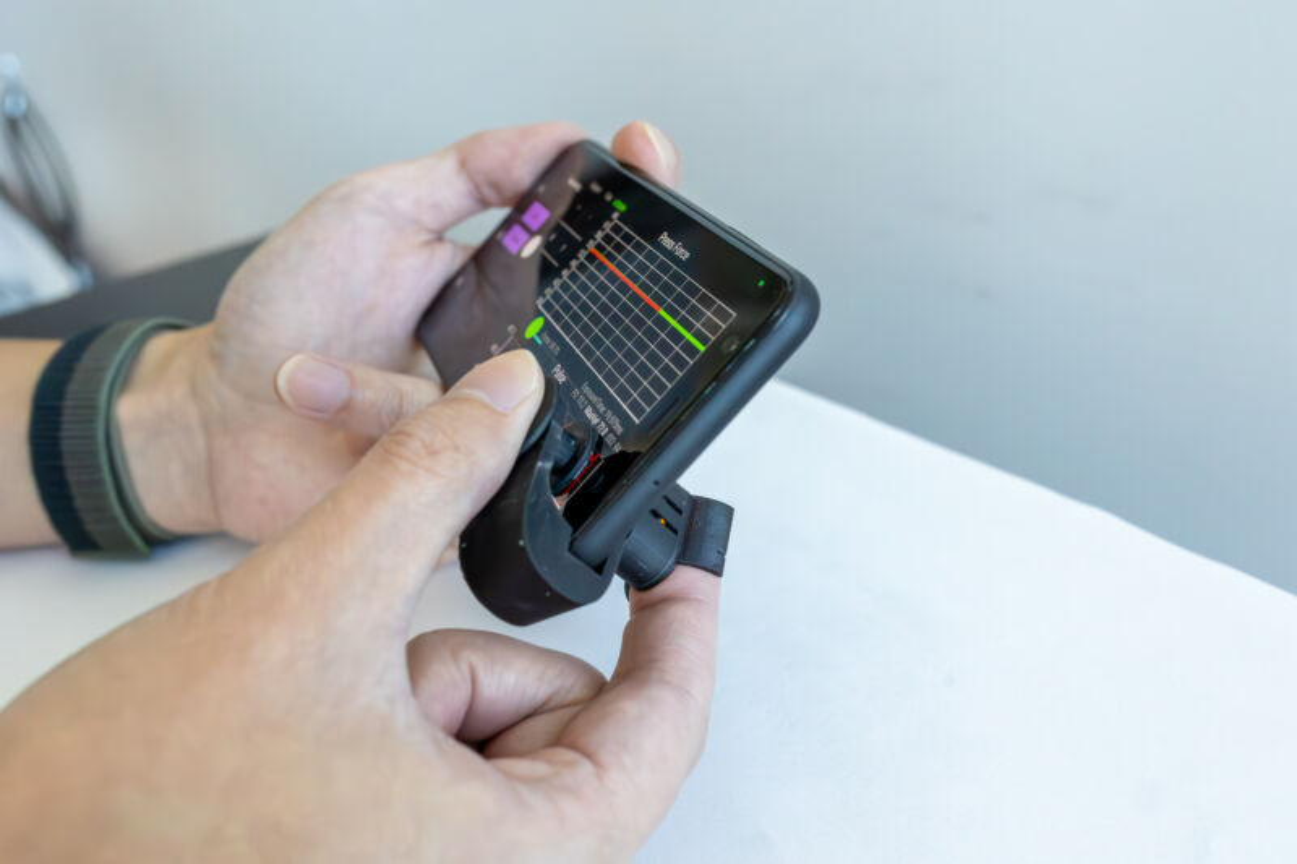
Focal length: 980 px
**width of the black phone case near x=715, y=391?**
Approx. 0.074 metres

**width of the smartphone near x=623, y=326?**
Approx. 0.072 metres

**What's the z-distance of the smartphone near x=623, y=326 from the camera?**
Approx. 0.230 metres

